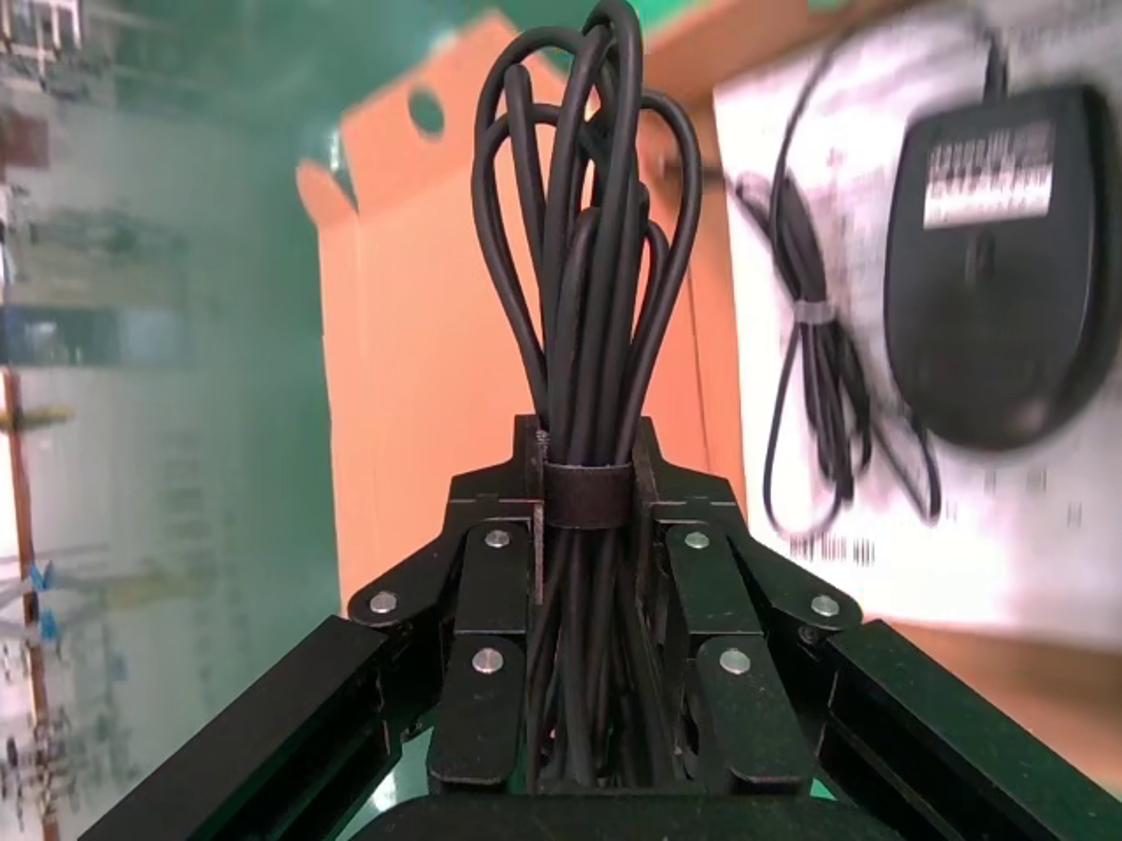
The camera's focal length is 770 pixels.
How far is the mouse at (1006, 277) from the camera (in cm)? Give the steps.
True size ≈ 10.3 cm
Endpoints: (1006, 99), (1006, 450)
Size in pixels = 450 − 99 = 351 px
Distance = focal length × true size ÷ size in pixels = 770 × 10.3 ÷ 351 = 22.6 cm
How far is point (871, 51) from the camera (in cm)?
25.7
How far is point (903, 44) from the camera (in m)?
0.249
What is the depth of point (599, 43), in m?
0.141
